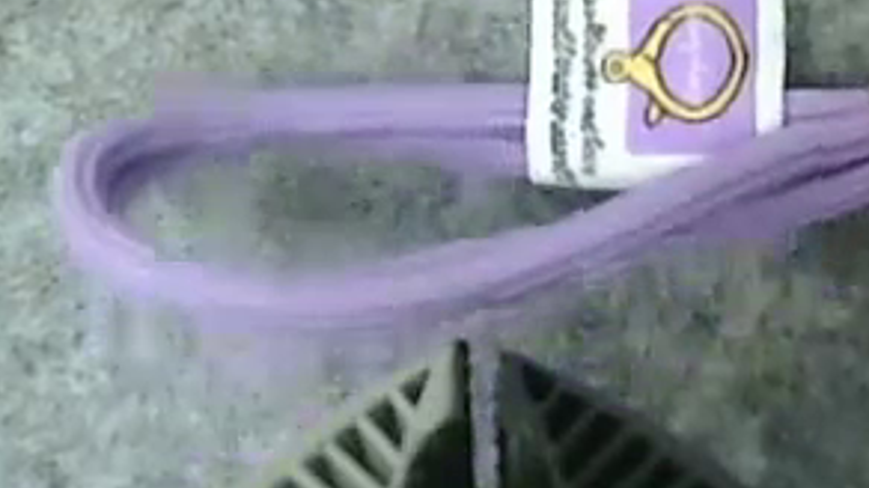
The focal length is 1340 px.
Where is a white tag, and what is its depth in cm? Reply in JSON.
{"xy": [659, 34], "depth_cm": 15.4}
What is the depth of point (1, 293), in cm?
15.9
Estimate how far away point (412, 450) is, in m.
0.11
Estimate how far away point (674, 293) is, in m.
0.16
